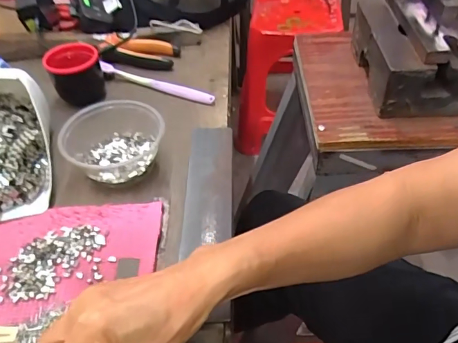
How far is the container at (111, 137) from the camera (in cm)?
46.9
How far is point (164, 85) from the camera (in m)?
0.57
